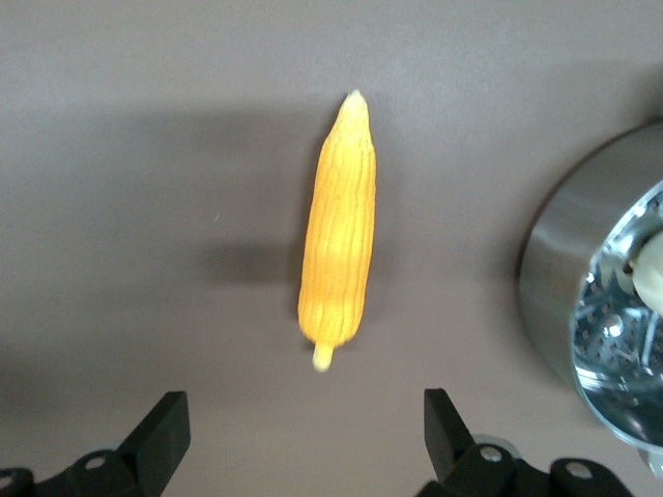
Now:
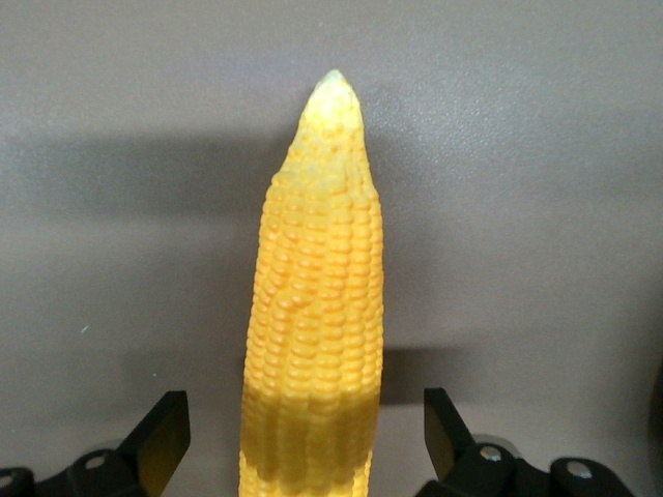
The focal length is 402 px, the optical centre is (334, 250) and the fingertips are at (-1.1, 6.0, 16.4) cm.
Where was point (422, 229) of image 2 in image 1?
[396, 168]
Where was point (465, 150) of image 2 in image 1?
[420, 128]
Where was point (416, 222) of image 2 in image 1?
[394, 164]
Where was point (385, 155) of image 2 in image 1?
[379, 129]
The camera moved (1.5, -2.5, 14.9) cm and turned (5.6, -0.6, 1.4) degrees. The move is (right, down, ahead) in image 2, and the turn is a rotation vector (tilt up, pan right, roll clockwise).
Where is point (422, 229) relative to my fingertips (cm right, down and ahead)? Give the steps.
In image 1: (396, 168)
Lens distortion: small
With the camera's turn undone = (396, 168) rotated by (-5.6, 0.6, -1.4) degrees = (398, 207)
Shift in x = 398 − 422 = -24 px
Pixels from centre = 398 − 334 = 64 px
Depth = (focal length × move right − pixels from centre × move ahead) ÷ shift = (402 × 1.5 − 64 × 14.9) ÷ (-24) = (603 − 953.6) ÷ (-24) = -350.6 ÷ (-24) = 14.6 cm
Right of the camera = (x − centre x) × depth ÷ focal length = (422 − 334) × 14.6 ÷ 402 = 3.2 cm
Down from the camera = (y − centre y) × depth ÷ focal length = (229 − 250) × 14.6 ÷ 402 = -0.8 cm
Offset = (right, down, depth) − fingertips = (3.2, -0.8, 14.6) − (-1.1, 6.0, 16.4) = (4.3, -6.8, -1.8) cm
Between the fingers? no
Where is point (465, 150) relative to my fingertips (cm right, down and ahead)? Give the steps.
In image 1: (420, 128)
Lens distortion: small
With the camera's turn undone = (420, 128) rotated by (-5.6, 0.6, -1.4) degrees = (420, 168)
Shift in x = 420 − 465 = -45 px
Pixels from centre = 420 − 334 = 86 px
Depth = (focal length × move right − pixels from centre × move ahead) ÷ shift = (402 × 1.5 − 86 × 14.9) ÷ (-45) = (603 − 1281.4) ÷ (-45) = -678.4 ÷ (-45) = 15.1 cm
Right of the camera = (x − centre x) × depth ÷ focal length = (465 − 334) × 15.1 ÷ 402 = 4.9 cm
Down from the camera = (y − centre y) × depth ÷ focal length = (150 − 250) × 15.1 ÷ 402 = -3.8 cm
Offset = (right, down, depth) − fingertips = (4.9, -3.8, 15.1) − (-1.1, 6.0, 16.4) = (6.0, -9.8, -1.3) cm
Between the fingers? no
